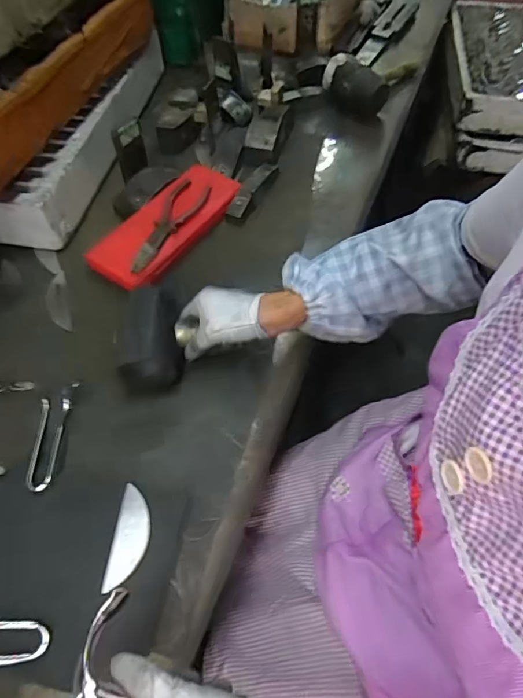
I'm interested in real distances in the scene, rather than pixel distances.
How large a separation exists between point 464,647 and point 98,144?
0.85m

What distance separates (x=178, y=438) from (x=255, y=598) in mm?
231

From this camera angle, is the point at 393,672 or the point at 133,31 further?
the point at 133,31

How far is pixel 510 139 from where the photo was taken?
1179 mm

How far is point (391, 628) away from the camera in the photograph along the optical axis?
0.40m

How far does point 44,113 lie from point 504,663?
0.80 meters

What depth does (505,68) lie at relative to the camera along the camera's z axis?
1.27 metres

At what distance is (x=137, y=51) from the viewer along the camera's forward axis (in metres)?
0.89

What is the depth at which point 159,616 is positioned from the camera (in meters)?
0.43

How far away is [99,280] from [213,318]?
23.4 centimetres

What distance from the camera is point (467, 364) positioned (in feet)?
1.00

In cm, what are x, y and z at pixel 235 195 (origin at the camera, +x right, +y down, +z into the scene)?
(-4.1, -24.2, 72.8)

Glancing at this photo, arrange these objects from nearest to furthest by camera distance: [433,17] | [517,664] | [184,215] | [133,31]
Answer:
[517,664] < [184,215] < [133,31] < [433,17]

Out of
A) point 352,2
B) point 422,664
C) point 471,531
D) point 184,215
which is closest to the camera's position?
point 471,531

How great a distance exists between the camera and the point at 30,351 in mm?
594

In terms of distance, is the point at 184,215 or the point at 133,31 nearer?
the point at 184,215

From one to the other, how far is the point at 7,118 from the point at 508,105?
1.11 metres

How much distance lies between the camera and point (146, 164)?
76.5 centimetres

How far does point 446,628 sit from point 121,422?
1.302ft

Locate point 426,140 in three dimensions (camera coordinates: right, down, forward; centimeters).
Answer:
(52.8, -66.9, 148.3)

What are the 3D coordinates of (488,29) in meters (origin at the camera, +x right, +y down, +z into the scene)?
(0.692, -0.974, 1.409)

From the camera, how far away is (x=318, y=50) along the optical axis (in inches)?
40.33

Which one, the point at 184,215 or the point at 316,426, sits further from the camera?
the point at 316,426
